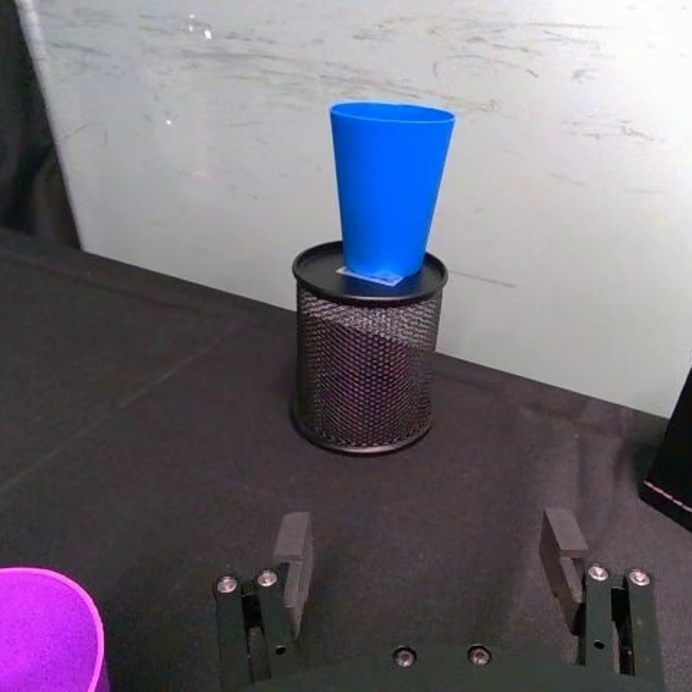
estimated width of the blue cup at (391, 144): 49 millimeters
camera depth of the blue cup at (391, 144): 254 millimeters
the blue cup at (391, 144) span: 93 millimeters
